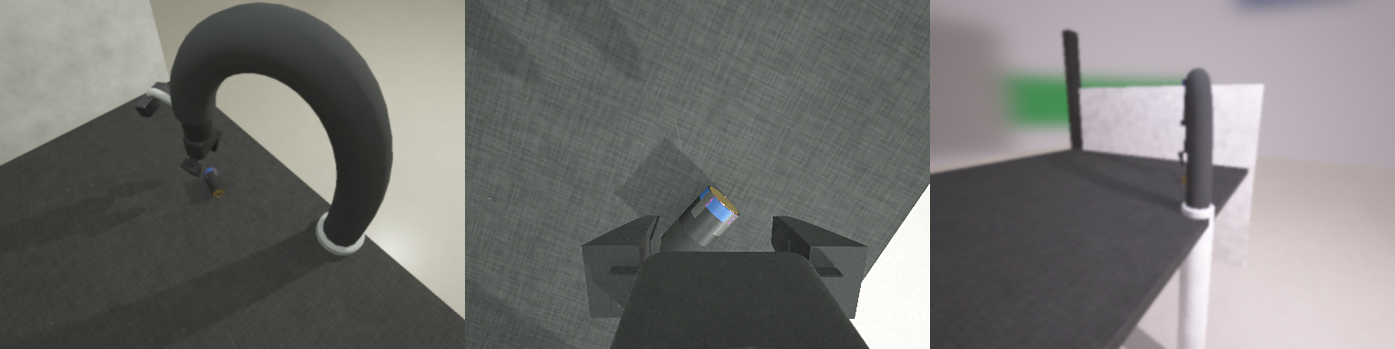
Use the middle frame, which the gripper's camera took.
> Sideways adjustment for the battery at (x=700, y=223)?
Left by 9 mm.
> How far ahead of the fingertips, along the approach axis, is the battery at (x=700, y=223)?
36 mm.
